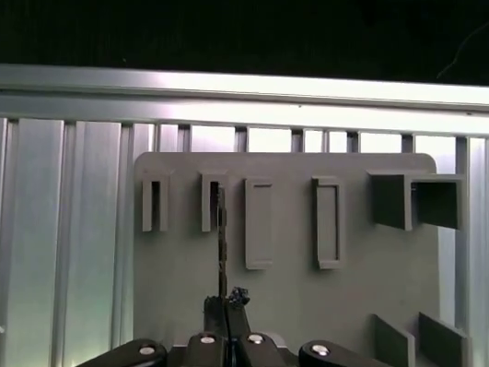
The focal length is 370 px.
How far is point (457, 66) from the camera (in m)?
1.060
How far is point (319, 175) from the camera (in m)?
0.247
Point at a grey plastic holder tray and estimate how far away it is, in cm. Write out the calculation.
Pixel: (331, 234)
Edge pixels: (134, 260), (437, 263)
Size in pixels = sqrt((437 - 134)**2 + (263 - 260)**2) = 303 px
True size ~ 20.6 cm
Depth = focal length * true size / size in pixels = 370 * 20.6 / 303 = 25.2 cm
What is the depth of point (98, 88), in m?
0.252
